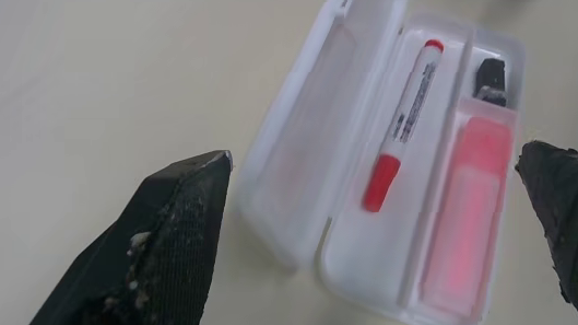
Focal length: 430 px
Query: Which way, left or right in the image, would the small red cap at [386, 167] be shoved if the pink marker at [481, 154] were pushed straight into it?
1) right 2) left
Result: 2) left
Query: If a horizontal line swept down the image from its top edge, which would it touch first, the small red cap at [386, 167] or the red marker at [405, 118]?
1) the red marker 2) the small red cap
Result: 1) the red marker
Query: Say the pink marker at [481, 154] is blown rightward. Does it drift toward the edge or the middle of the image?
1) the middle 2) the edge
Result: 2) the edge
